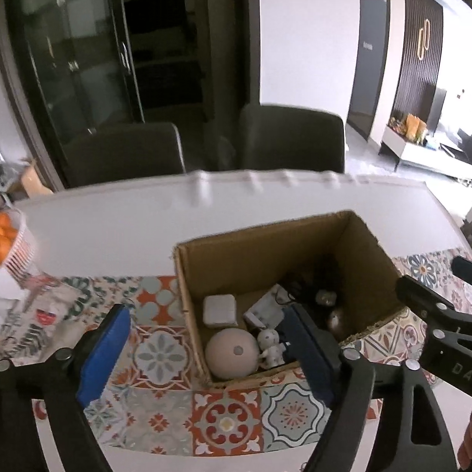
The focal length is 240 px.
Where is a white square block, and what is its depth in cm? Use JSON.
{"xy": [219, 310], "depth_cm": 31.5}
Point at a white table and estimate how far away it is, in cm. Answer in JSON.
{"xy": [133, 215], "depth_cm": 51.5}
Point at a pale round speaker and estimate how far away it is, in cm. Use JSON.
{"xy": [231, 353], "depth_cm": 27.4}
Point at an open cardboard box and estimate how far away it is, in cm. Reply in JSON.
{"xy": [271, 245], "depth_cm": 28.2}
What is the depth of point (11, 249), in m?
0.372
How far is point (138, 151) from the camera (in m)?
0.600
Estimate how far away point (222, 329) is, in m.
0.322
